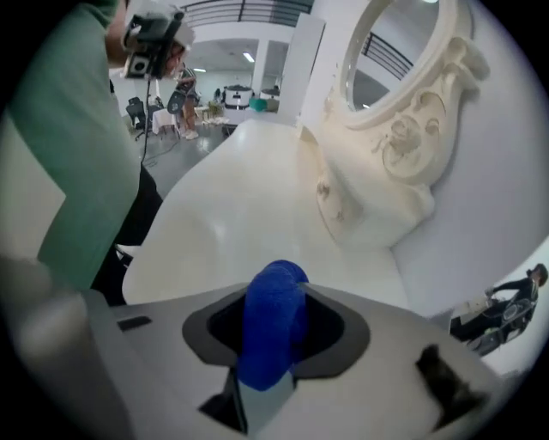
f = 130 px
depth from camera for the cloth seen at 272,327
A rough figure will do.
6 cm
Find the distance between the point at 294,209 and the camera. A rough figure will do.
24 cm
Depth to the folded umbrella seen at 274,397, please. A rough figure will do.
No folded umbrella in view, so I can't say.
